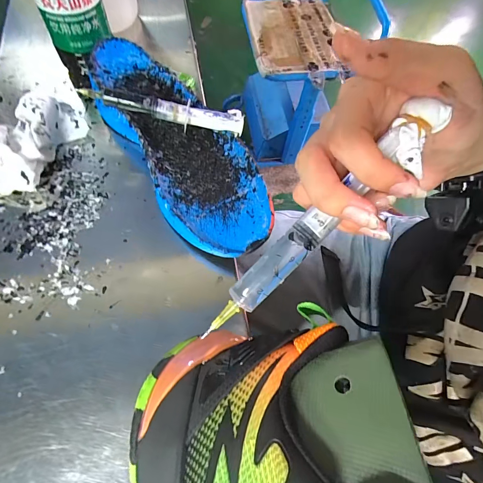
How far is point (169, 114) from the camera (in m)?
0.291
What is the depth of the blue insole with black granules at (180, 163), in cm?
31.1
